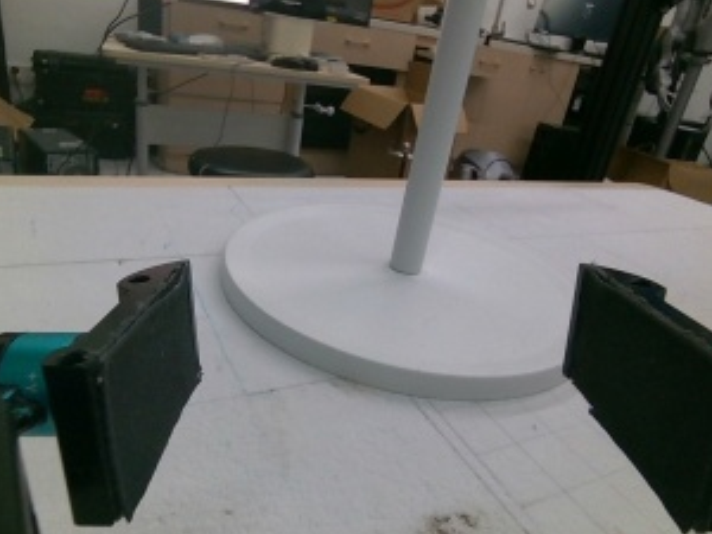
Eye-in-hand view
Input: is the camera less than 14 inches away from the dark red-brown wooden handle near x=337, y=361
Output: I don't see any dark red-brown wooden handle in this image.
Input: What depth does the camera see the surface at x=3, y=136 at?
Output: 58.4 inches
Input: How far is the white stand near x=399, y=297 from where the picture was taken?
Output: 10.7 inches
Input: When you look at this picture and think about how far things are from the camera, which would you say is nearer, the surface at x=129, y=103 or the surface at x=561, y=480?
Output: the surface at x=561, y=480
